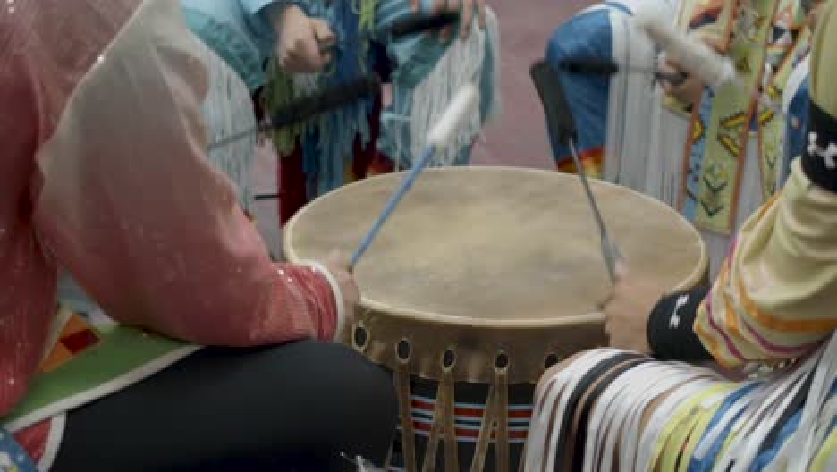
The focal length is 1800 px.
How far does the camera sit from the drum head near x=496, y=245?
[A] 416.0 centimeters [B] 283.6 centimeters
[B]

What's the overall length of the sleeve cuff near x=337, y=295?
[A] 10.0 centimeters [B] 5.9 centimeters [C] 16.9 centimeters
[A]

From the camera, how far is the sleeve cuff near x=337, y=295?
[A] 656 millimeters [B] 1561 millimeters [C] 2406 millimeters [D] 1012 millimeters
[C]

